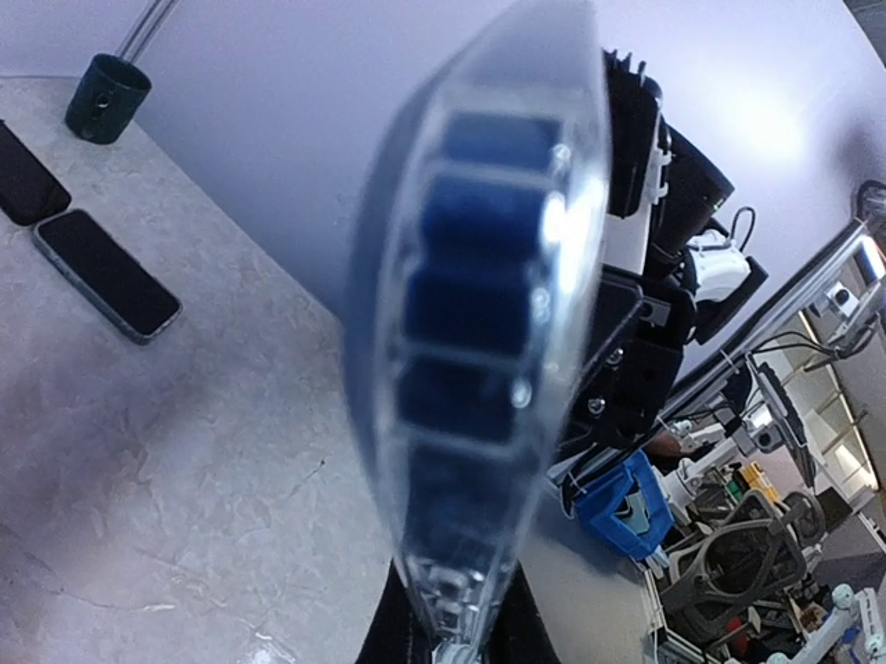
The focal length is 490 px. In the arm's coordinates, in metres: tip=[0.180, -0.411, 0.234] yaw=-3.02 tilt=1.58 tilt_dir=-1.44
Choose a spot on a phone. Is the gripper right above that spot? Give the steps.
Phone: pixel (80, 249)
Where the gripper would land: below the image
Offset right in the image ≈ -0.232 m
Offset up in the image ≈ 0.274 m
Image right, in the arm's axes = (cos(yaw), sin(yaw)) = (cos(-3.02), sin(-3.02)) = (-0.993, -0.121)
Image up, in the arm's axes = (-sin(yaw), cos(yaw)) = (0.121, -0.993)
Move = offset right × image right + offset up × image up = -0.232 × (-0.993, -0.121) + 0.274 × (0.121, -0.993) = (0.264, -0.244) m
Goal = tip + move = (0.180, -0.411) + (0.264, -0.244) = (0.444, -0.655) m
Distance to move = √(0.264² + (-0.244)²) = 0.359 m
Lined up (within 0.02 m)? 0.359 ≥ 0.02, so no
